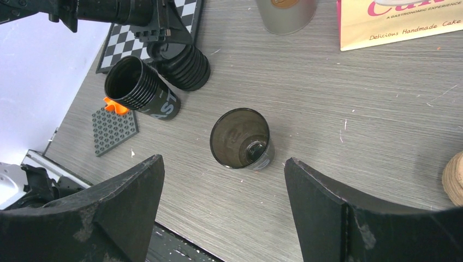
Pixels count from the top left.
1. What's the left-right separation from the fingertips to the cup near (242, 147)? I need it in millimetres.
right 26 mm
2. How far in front of the tool tip does the cup near (242, 147) sit along the gripper's pointing direction, ignoring sideways offset? I need it in millimetres.
158 mm
